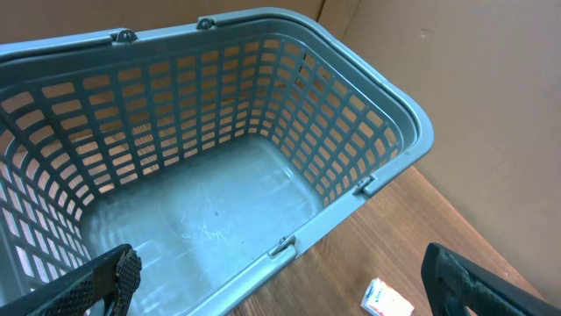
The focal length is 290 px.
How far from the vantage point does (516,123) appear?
1.711 feet

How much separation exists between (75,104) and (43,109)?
30mm

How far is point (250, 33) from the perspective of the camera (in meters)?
0.411

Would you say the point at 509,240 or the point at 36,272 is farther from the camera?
the point at 509,240

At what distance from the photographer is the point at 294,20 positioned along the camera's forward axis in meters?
0.425

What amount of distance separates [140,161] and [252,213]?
200mm

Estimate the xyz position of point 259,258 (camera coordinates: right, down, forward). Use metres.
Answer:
(-0.015, 0.068, 0.195)

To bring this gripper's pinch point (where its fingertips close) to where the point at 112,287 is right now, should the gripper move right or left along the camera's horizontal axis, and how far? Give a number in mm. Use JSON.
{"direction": "left", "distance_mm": 48}

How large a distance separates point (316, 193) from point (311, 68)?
22.8 cm

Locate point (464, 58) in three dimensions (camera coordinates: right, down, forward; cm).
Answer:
(36.1, -19.8, 55.5)

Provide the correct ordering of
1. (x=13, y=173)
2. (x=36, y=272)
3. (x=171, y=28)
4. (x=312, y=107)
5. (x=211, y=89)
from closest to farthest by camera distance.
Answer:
(x=36, y=272) → (x=13, y=173) → (x=171, y=28) → (x=211, y=89) → (x=312, y=107)

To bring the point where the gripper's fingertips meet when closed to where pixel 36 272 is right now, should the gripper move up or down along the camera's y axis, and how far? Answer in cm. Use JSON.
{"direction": "down", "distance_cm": 5.1}

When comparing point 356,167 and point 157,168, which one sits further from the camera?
point 157,168

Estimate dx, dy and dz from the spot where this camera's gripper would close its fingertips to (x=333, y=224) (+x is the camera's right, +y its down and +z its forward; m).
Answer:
(0.044, 0.020, 0.139)

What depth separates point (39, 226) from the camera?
263 millimetres

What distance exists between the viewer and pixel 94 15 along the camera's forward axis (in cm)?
40.9

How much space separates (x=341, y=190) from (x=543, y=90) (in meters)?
0.382

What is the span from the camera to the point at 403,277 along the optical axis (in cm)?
52.0

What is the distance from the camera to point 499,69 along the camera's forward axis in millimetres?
517

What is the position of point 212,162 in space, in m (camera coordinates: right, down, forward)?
(-0.127, 0.007, 0.529)

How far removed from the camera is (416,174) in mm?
696

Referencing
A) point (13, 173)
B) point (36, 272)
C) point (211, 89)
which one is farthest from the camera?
point (211, 89)

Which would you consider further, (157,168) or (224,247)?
(157,168)

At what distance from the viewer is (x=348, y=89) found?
0.410 m

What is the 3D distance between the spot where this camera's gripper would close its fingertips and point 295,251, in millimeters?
113

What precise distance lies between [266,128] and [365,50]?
0.361 metres

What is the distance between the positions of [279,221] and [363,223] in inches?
7.34
